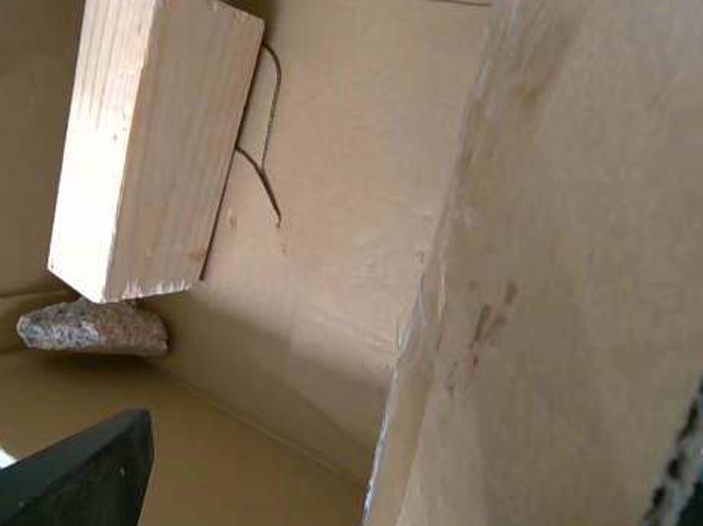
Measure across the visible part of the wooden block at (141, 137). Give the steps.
Real span: about 6.6 cm
Endpoints: (69, 127), (232, 150)
Span in the image = sqrt((232 - 69)^2 + (150 - 127)^2) = 165 px
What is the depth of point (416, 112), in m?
0.216
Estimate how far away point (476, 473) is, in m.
0.072
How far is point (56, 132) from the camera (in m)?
0.274
